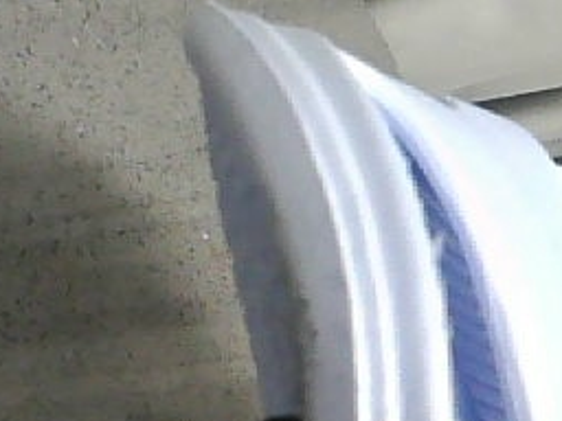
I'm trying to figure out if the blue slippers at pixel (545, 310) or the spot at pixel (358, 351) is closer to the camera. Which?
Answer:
the spot at pixel (358, 351)
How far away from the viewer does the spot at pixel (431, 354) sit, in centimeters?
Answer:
roughly 9.6 centimeters
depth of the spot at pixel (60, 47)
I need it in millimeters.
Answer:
roughly 373 millimeters
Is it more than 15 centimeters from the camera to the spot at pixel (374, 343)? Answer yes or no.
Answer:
no
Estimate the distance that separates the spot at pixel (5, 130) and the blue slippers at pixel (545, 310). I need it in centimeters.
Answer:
roughly 22.0 centimeters
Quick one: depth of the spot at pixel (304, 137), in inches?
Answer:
roughly 4.2 inches
